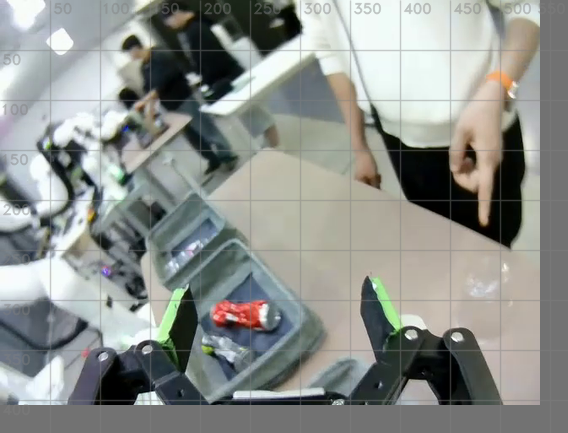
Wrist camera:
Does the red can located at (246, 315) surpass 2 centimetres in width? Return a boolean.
true
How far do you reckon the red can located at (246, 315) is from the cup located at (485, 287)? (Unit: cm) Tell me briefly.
approx 40.5 centimetres
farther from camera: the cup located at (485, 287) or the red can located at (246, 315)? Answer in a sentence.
The red can is the more distant one.
